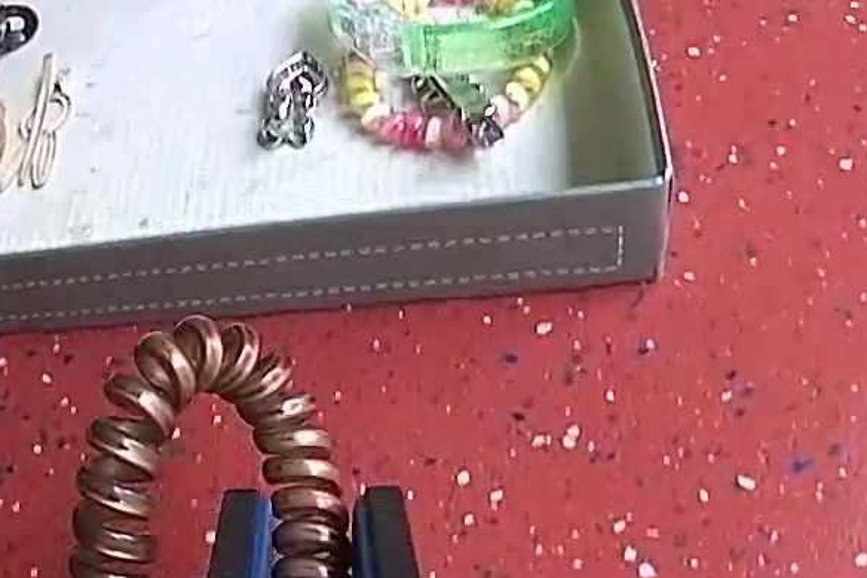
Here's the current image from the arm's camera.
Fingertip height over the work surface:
0.065 m
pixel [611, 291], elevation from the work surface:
0.000 m
